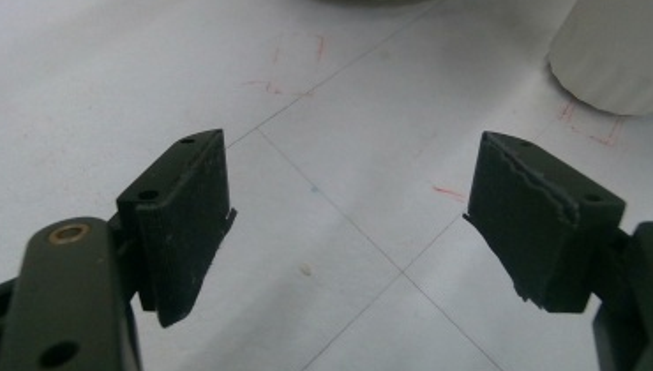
Input: How far does the cup seen at (630, 41) lie from the point of view of this shot?
Output: 153mm
Input: How far apart, point to point, are the point at (279, 320) and the cup seen at (630, 41)?
Output: 175mm
Input: checking depth order, the point at (577, 271) or the point at (452, 271) nearer the camera?
Output: The point at (577, 271)
Input: Which is closest to the camera between the point at (517, 249) and the point at (387, 244)?
Output: The point at (517, 249)
Input: i need the depth for the point at (279, 320)
Output: 138mm
